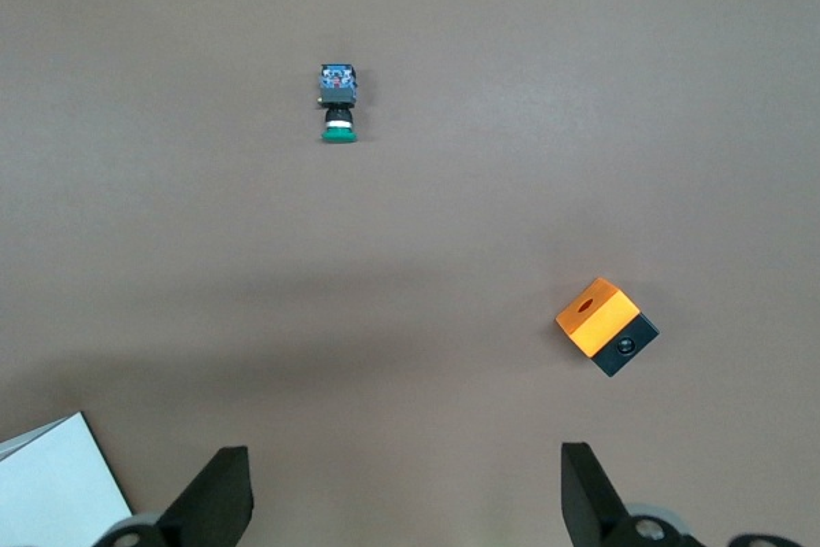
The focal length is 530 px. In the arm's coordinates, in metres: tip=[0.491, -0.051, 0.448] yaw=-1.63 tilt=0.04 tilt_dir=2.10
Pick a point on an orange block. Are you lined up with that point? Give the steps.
Orange block: pixel (607, 326)
Where the gripper would land: (442, 256)
Error right in the picture ≈ 0.173 m
Error up in the picture ≈ -0.064 m
Picture right, in the arm's axes = (cos(yaw), sin(yaw)) = (cos(-1.63), sin(-1.63)) = (-0.059, -0.998)
Picture up, in the arm's axes = (-sin(yaw), cos(yaw)) = (0.998, -0.059)
Move = error right × picture right + error up × picture up = 0.173 × (-0.059, -0.998) + (-0.064) × (0.998, -0.059) = (-0.074, -0.169) m
Goal = tip + move = (0.491, -0.051) + (-0.074, -0.169) = (0.417, -0.220) m
Distance to move = √((-0.074)² + (-0.169)²) = 0.184 m
Lined up (within 0.02 m)? 0.184 ≥ 0.02, so no
